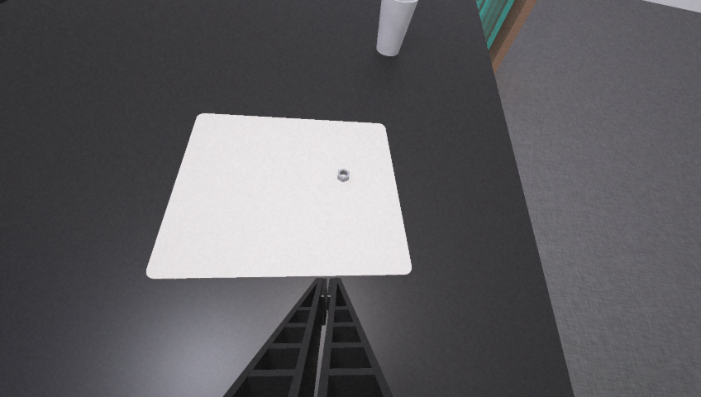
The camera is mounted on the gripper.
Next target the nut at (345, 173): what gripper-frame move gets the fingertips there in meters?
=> right 0.005; up 0.018; forward 0.290
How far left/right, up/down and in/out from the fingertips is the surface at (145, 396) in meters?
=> left 0.165; down 0.147; forward 0.087
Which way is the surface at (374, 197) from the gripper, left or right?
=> right
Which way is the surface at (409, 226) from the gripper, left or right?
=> right
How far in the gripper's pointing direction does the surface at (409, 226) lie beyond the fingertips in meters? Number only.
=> 0.245
